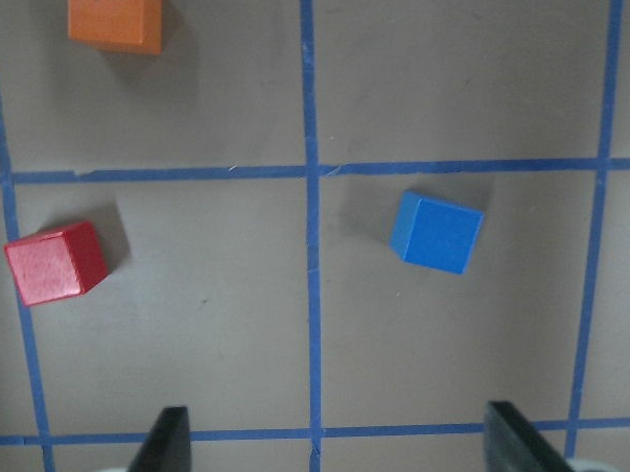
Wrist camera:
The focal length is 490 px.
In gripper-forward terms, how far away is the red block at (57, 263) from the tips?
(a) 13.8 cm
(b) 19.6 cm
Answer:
b
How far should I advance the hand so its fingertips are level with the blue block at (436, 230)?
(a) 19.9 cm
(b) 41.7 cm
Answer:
a
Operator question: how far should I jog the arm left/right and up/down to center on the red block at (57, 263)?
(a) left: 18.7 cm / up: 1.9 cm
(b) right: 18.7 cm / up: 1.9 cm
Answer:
a
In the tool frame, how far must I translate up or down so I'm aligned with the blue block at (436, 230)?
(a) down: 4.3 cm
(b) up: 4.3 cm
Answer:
b
